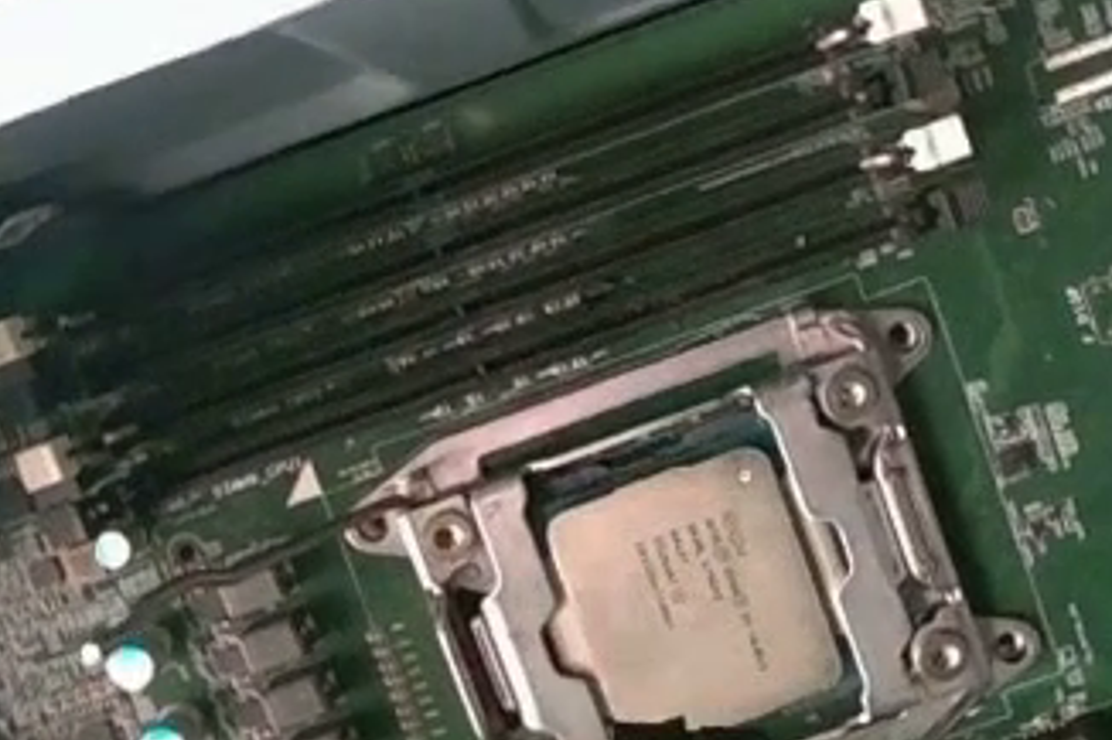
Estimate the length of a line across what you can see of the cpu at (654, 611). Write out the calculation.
Real size ≈ 4.4 cm
Edge pixels: (554, 645), (806, 561)
Size in pixels = √((806 − 554)² + (645 − 561)²) = 266 px
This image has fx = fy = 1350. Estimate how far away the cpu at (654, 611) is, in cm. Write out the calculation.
Distance from the camera = focal length × real size ÷ size in pixels = 1350 × 4.4 ÷ 266 = 22.3 cm
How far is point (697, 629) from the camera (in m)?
0.22
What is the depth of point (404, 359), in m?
0.23
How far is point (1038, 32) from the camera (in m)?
0.22
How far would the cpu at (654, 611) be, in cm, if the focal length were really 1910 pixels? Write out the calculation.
Distance from the camera = focal length × real size ÷ size in pixels = 1910 × 4.4 ÷ 266 = 31.6 cm
